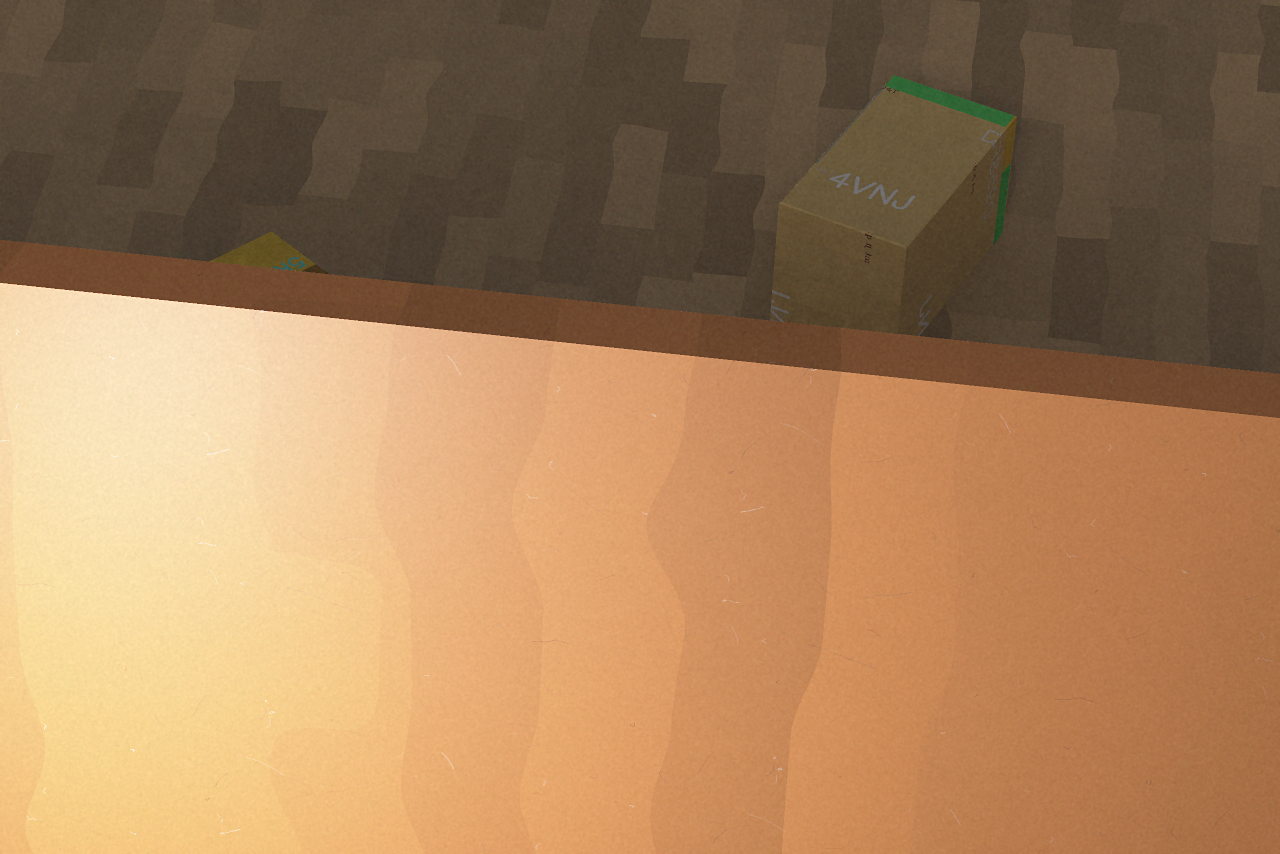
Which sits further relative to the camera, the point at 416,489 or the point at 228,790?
the point at 228,790

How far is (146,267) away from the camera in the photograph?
1198 mm

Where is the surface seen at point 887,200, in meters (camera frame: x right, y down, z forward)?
(0.119, -0.109, 1.989)

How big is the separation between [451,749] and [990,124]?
0.828 m

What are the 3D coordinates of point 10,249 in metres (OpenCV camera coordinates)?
(-0.183, -0.052, 1.202)

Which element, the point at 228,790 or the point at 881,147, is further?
the point at 881,147

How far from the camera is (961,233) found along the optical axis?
2.032m

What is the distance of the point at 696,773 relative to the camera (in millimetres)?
1281

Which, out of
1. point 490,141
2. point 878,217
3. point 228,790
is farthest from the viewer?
point 490,141

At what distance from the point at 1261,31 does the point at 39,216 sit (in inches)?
26.39

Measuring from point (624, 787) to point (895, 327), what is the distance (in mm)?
734

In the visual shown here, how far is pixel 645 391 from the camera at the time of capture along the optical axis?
1.187 meters

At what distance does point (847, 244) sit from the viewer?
1.978m

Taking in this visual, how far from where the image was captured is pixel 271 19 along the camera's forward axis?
2.216 m

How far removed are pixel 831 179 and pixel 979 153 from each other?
0.078 meters

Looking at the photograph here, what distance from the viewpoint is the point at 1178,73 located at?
221.2cm

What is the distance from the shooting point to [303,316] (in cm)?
118.4
